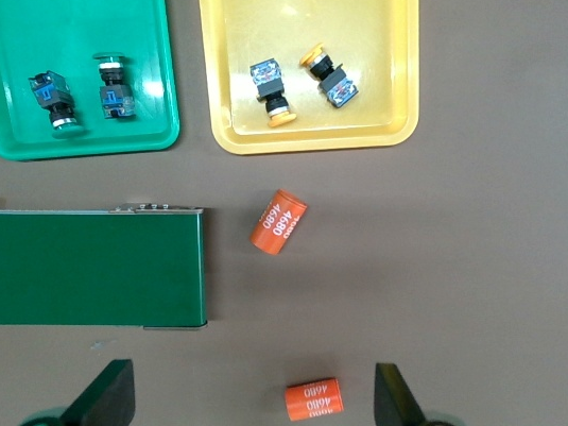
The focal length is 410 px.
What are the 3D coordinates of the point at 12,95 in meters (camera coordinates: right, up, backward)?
(-0.364, 0.158, -0.550)

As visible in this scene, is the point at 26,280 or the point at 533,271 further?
the point at 533,271

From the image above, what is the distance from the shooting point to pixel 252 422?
63.4 centimetres

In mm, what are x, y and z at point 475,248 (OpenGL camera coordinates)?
(272, -50, -580)

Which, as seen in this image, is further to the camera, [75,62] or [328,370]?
[328,370]

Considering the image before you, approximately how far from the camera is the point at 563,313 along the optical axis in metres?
0.60

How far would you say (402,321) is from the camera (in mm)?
601

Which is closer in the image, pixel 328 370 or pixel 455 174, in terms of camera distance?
pixel 455 174

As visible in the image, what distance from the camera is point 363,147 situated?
0.54 metres

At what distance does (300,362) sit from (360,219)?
0.24 m

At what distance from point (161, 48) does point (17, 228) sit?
292mm

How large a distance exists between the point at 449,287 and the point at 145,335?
17.85 inches

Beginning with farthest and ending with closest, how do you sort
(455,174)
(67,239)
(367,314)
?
(367,314) > (455,174) > (67,239)

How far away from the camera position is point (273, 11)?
528 mm

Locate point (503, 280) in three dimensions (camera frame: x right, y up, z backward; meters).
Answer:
(0.318, -0.099, -0.588)

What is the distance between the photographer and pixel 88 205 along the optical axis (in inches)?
22.66

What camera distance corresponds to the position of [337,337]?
1.992 ft

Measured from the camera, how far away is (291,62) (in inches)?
21.24

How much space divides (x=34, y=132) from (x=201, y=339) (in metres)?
0.37

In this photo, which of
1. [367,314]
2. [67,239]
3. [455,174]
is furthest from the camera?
[367,314]

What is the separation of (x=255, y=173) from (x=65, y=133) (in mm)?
263

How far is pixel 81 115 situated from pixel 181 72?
0.15 meters

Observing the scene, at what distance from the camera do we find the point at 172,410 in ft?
2.07
